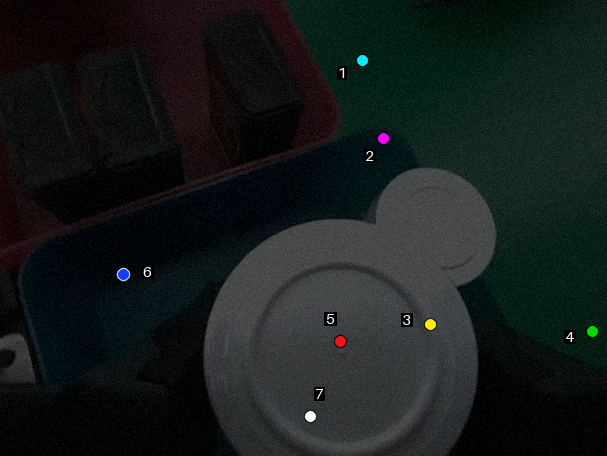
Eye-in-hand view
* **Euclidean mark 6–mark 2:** 16.1 cm
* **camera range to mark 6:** 22.7 cm
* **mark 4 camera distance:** 26.5 cm
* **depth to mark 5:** 6.8 cm
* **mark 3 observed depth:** 6.8 cm
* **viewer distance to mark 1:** 30.3 cm
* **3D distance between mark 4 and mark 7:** 27.2 cm
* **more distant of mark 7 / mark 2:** Mark 2
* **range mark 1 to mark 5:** 27.7 cm
